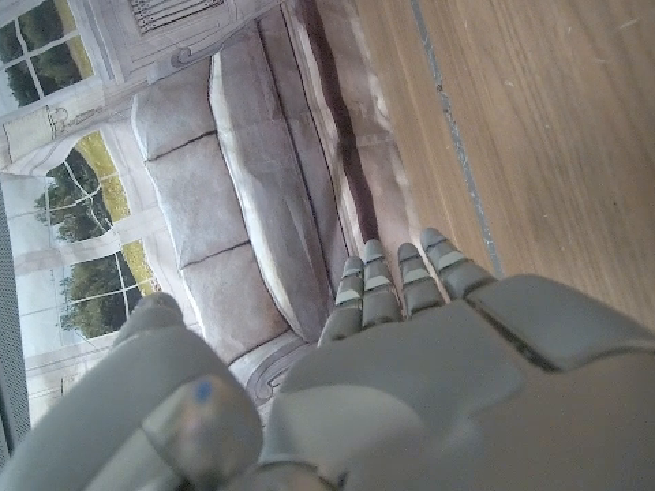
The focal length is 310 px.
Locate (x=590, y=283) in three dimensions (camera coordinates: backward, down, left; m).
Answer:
(-0.161, 0.019, -0.148)

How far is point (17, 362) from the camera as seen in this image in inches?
46.85

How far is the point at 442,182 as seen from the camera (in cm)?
36.5

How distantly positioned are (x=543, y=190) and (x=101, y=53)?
842 mm

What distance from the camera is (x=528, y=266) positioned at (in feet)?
0.72

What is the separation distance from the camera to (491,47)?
0.20 metres

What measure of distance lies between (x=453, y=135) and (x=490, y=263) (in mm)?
121

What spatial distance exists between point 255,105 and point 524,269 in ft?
1.59

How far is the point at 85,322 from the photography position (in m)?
0.64

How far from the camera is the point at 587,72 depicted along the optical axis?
0.13 m

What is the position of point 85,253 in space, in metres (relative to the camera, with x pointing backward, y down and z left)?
(-0.664, 0.015, 0.496)

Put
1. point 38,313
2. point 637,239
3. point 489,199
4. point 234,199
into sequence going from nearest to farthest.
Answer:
1. point 637,239
2. point 489,199
3. point 234,199
4. point 38,313

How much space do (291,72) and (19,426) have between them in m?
1.48

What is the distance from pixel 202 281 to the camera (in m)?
0.55

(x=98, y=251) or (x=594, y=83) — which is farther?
(x=98, y=251)

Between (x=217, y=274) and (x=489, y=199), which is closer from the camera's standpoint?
(x=489, y=199)

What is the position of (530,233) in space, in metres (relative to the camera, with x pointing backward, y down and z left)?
(-0.208, -0.008, -0.145)

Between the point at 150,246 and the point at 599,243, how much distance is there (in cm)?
63.8

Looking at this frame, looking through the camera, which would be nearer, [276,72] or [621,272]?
[621,272]

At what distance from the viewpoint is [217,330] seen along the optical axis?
21.59 inches

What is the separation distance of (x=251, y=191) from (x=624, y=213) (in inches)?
19.19

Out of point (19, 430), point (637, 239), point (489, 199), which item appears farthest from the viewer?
point (19, 430)

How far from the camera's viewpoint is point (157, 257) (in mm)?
584
